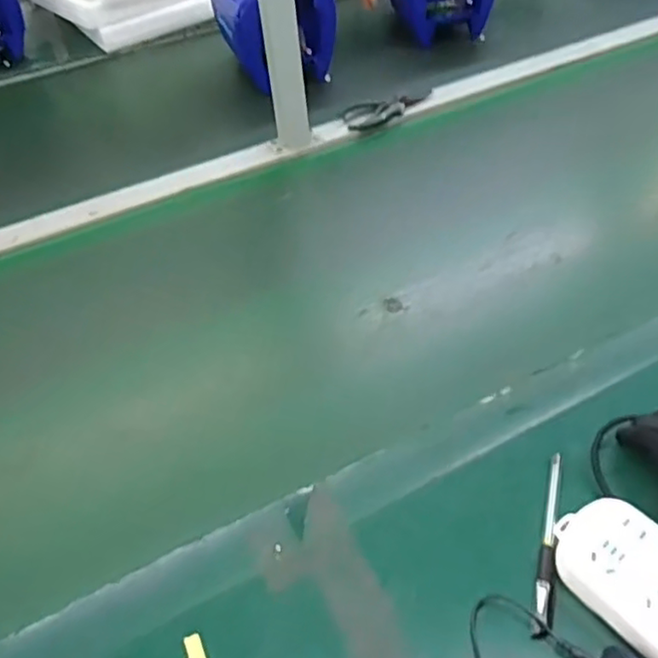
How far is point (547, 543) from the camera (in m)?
0.485
